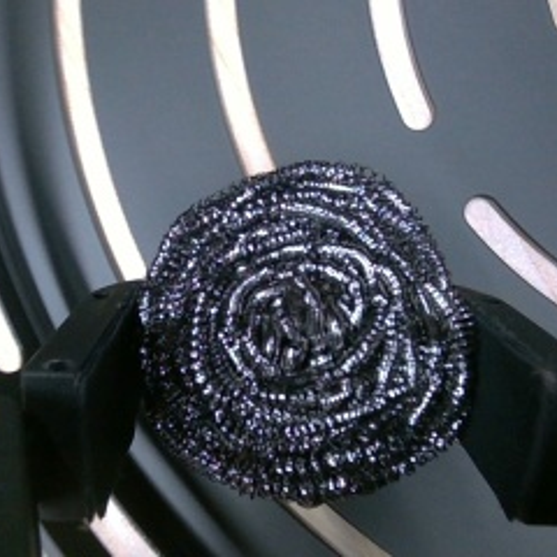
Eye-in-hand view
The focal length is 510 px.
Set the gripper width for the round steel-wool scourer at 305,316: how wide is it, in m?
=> My estimate is 0.049 m.
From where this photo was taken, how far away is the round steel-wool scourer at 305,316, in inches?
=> 2.8 in, roughly.
